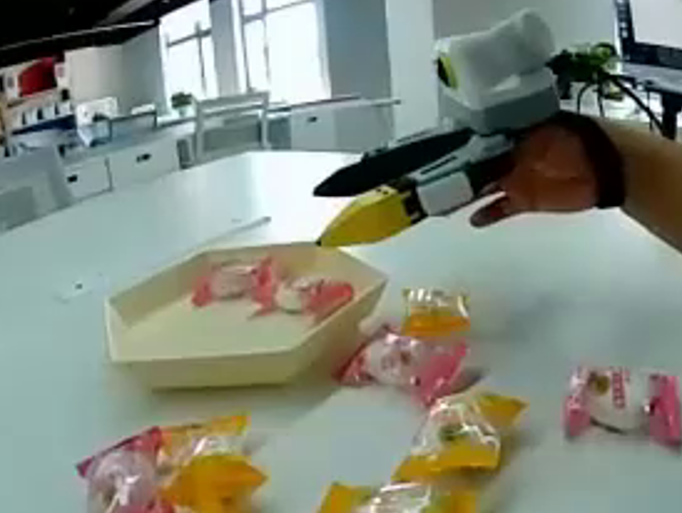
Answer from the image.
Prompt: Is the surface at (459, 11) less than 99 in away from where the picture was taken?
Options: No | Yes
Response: No

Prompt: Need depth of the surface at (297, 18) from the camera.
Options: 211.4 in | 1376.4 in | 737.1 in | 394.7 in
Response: 211.4 in

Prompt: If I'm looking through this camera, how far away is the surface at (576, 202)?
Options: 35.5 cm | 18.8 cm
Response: 35.5 cm

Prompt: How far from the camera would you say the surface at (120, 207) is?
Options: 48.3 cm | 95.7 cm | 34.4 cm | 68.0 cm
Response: 95.7 cm

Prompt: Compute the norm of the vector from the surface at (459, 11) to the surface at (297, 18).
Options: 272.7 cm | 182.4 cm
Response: 182.4 cm

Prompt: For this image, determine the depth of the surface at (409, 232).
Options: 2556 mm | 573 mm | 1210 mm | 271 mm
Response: 573 mm

